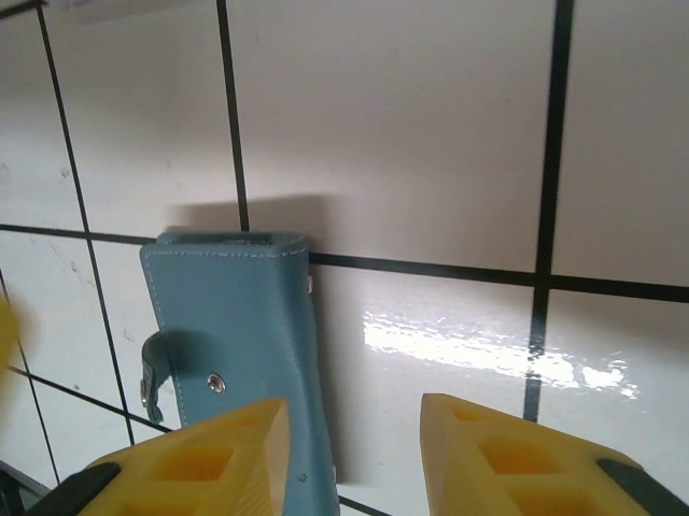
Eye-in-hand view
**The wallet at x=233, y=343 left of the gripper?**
Yes

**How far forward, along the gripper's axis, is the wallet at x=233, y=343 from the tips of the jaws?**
1.9 inches.

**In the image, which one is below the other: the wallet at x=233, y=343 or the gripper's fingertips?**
The gripper's fingertips.

